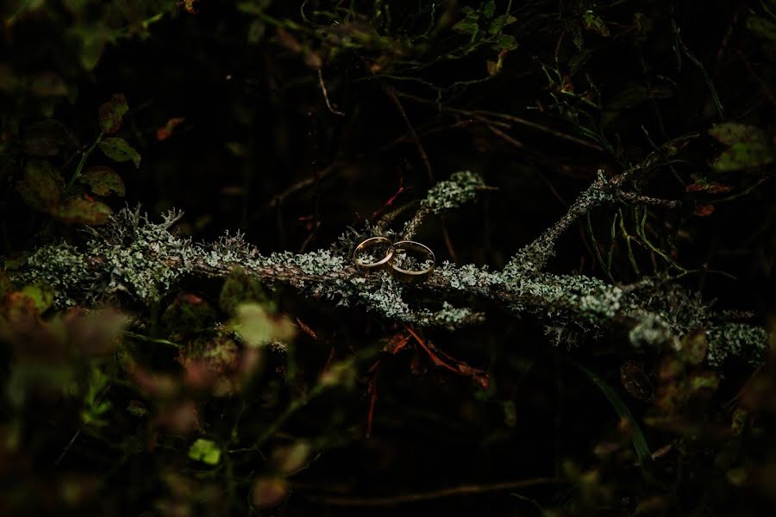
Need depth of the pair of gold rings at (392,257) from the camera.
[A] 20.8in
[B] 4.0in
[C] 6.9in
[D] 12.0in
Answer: [D] 12.0in
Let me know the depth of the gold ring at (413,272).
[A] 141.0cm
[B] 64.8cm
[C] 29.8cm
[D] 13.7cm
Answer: [C] 29.8cm
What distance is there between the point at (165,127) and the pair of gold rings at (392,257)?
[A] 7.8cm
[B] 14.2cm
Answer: [B] 14.2cm
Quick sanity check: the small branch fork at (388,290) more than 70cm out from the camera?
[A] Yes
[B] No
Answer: [B] No
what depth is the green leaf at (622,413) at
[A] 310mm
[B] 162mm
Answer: [A] 310mm
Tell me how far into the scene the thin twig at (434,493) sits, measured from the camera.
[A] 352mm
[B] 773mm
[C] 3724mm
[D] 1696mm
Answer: [A] 352mm
